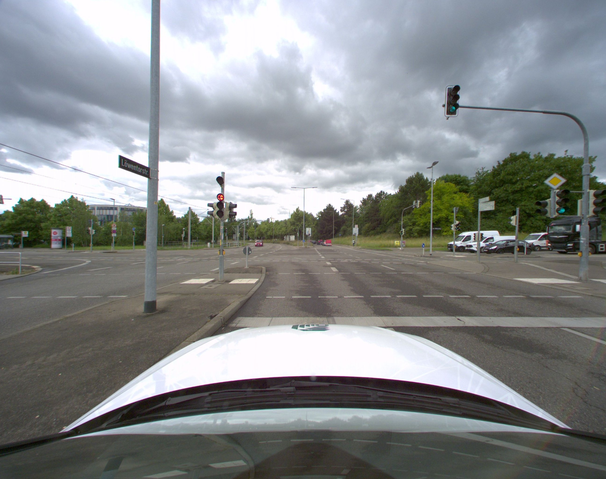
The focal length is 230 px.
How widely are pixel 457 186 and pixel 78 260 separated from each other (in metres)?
67.2

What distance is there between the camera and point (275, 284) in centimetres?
772

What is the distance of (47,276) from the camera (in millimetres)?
10209

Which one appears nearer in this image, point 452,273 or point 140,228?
point 452,273

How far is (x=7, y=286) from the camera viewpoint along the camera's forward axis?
25.4 feet

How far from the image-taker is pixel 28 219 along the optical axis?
169 ft

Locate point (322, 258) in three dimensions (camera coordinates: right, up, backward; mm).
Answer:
(1250, -1625, -18680)

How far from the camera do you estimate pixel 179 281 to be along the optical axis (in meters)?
8.39

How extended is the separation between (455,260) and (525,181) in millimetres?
40493

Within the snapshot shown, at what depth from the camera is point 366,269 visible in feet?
37.0

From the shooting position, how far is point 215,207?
8162mm

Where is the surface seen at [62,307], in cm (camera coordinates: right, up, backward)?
(-564, -157, -521)

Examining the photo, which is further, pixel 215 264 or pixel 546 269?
pixel 215 264

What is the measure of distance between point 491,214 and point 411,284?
51137 mm

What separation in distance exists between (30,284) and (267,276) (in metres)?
8.37

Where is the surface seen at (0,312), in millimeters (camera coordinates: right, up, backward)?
(-6605, -1583, -4886)

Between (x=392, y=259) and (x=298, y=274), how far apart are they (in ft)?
32.6

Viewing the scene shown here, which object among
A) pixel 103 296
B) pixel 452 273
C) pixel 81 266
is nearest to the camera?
pixel 103 296

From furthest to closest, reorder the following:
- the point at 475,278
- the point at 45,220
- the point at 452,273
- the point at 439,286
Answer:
the point at 45,220, the point at 452,273, the point at 475,278, the point at 439,286

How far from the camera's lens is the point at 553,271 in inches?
393

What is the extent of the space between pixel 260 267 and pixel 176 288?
15.2 feet

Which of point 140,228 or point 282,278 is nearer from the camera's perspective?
point 282,278

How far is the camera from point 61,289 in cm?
715
